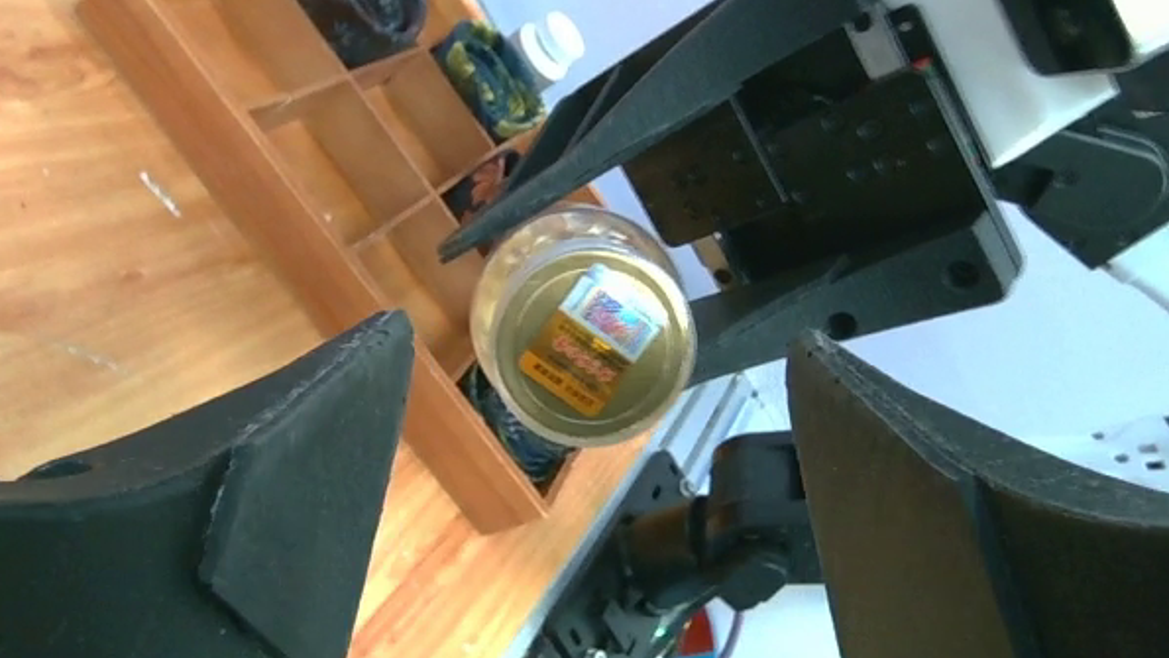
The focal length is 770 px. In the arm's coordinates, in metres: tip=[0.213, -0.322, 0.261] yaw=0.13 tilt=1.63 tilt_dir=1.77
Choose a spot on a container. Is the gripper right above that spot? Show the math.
Container: pixel (580, 317)
Going straight down, the gripper lands at: (595, 342)
Gap right in the image: about -0.007 m
Gap up in the image: about -0.001 m
Image right, in the arm's axes = (cos(yaw), sin(yaw)) = (cos(0.13), sin(0.13)) = (0.992, 0.130)
Image up, in the arm's axes = (-sin(yaw), cos(yaw)) = (-0.130, 0.992)
Move = gap right * image right + gap up * image up = -0.007 * (0.992, 0.130) + (-0.001) * (-0.130, 0.992) = (-0.007, -0.002) m
Goal = tip + move = (0.213, -0.322) + (-0.007, -0.002) = (0.206, -0.324) m
Length of the move = sqrt((-0.007)^2 + (-0.002)^2) = 0.007 m
Lined up (within 0.02 m)? 0.007 < 0.02, so yes
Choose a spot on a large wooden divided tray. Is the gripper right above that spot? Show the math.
Large wooden divided tray: pixel (333, 162)
Going straight down, the gripper lands at: (595, 342)
Gap right in the image: about 0.018 m, ignoring height (the point only appears left of the landing spot because of the viewpoint)
Gap up in the image: about 0.267 m
Image right, in the arm's axes = (cos(yaw), sin(yaw)) = (cos(0.13), sin(0.13)) = (0.992, 0.130)
Image up, in the arm's axes = (-sin(yaw), cos(yaw)) = (-0.130, 0.992)
Move = gap right * image right + gap up * image up = 0.018 * (0.992, 0.130) + 0.267 * (-0.130, 0.992) = (-0.017, 0.267) m
Goal = tip + move = (0.213, -0.322) + (-0.017, 0.267) = (0.196, -0.055) m
Length of the move = sqrt((-0.017)^2 + 0.267^2) = 0.268 m
Lined up (within 0.02 m)? 0.268 >= 0.02, so no
